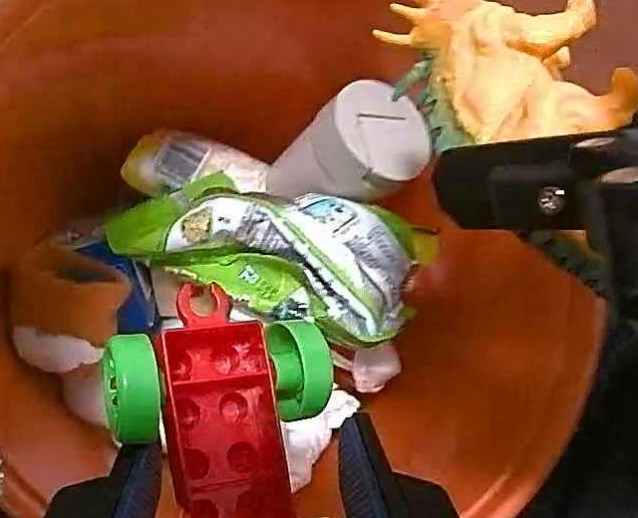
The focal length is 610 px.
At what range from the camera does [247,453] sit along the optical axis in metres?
0.108

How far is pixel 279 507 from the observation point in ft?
0.347

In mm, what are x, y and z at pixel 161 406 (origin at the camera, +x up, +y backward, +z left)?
(-27, -106, 28)

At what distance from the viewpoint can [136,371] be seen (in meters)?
0.103

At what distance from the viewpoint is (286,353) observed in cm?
11.8

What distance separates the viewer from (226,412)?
0.109 m

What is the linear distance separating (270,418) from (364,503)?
0.024 m

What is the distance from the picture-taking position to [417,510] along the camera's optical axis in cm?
9.0

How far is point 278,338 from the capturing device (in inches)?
4.74

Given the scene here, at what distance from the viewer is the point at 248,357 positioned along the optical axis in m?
0.114

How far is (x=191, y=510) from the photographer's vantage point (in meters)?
0.101

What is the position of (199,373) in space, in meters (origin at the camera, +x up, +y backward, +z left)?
(-0.021, -0.109, 0.022)

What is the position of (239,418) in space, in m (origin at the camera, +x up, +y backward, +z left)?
(-0.029, -0.109, 0.014)
